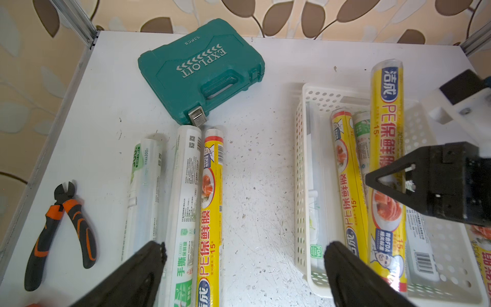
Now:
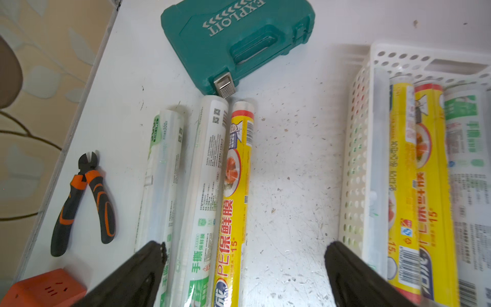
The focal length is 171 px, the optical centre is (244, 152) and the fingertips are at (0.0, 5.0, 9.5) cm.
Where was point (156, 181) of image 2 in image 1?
[140, 202]
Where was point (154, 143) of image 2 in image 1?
[137, 168]
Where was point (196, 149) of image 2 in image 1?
[175, 170]
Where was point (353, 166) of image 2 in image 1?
[299, 173]
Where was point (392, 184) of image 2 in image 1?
[327, 184]
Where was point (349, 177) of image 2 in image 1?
[298, 182]
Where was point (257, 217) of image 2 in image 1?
[231, 223]
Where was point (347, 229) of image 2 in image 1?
[299, 222]
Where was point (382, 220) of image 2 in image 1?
[322, 211]
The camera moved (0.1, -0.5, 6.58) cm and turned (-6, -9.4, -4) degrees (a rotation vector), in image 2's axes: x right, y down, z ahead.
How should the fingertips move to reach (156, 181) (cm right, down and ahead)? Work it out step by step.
In image 1: (140, 202)
Lens distortion: small
Corrected for the turn = (140, 202) rotated by (6, 9.4, 4) degrees = (175, 174)
Shift in x = 175 - 156 = 19 px
Pixels from centre = 175 - 244 = -69 px
Depth = (focal length * move right - pixels from centre * move ahead) / shift = (171 * 0.1 - (-69) * 6.58) / 19 = (17.1 - (-454.02)) / 19 = 471.12 / 19 = 24.8 cm
Right of the camera ≈ -12.8 cm
Down from the camera ≈ 3.9 cm
Offset = (right, down, depth) - fingertips = (-12.8, 3.9, 24.8) - (0.0, 5.0, 9.5) = (-12.8, -1.1, 15.3) cm
Between the fingers? no
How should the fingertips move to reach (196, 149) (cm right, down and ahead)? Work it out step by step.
In image 1: (175, 170)
Lens distortion: small, but non-square pixels can throw off triangulation
Depth ≈ 26.2 cm
Right of the camera = (x - centre x) * depth / focal length = (196 - 244) * 26.2 / 171 = -7.4 cm
Down from the camera = (y - centre y) * depth / focal length = (149 - 152) * 26.2 / 171 = -0.5 cm
Offset = (right, down, depth) - fingertips = (-7.4, -0.5, 26.2) - (0.0, 5.0, 9.5) = (-7.4, -5.5, 16.7) cm
Between the fingers? no
